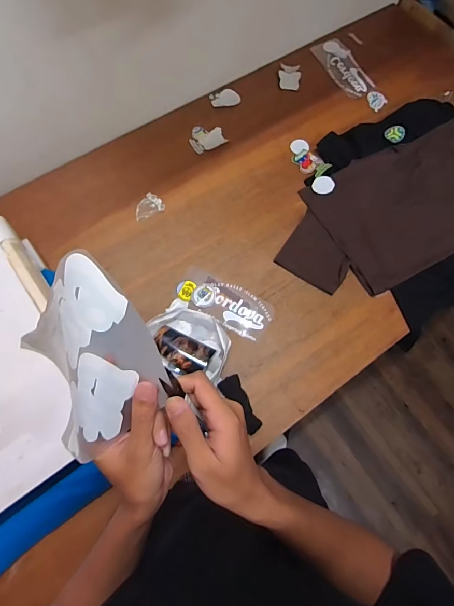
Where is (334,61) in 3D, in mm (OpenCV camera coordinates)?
(349, -788, 1148)

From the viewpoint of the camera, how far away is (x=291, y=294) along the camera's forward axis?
0.880 meters

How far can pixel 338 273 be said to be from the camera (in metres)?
0.893

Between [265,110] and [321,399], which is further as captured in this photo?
[265,110]

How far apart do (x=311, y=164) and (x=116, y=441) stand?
36.11 inches

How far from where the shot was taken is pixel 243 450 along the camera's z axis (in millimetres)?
298

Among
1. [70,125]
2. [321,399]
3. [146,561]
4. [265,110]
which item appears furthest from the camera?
[265,110]

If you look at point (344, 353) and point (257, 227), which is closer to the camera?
point (344, 353)

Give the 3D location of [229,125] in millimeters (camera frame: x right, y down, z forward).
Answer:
(7, -527, 1044)

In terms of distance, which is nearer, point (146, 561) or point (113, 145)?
point (146, 561)

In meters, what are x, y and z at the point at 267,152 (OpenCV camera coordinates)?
(0.117, -0.433, 1.014)

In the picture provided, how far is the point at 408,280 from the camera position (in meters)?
0.907

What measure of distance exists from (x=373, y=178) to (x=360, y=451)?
115.9cm

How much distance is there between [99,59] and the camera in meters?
0.866

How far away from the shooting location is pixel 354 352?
0.845 m

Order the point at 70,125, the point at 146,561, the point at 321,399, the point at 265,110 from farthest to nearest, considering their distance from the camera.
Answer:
1. the point at 265,110
2. the point at 70,125
3. the point at 321,399
4. the point at 146,561

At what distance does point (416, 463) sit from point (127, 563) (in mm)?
1535

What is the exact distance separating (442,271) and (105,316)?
93.4cm

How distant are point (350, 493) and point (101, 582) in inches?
55.58

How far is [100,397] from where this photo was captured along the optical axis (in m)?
0.283

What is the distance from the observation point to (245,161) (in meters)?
1.003

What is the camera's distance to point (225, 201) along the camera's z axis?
0.963 meters

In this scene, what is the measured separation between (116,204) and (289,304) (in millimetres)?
533
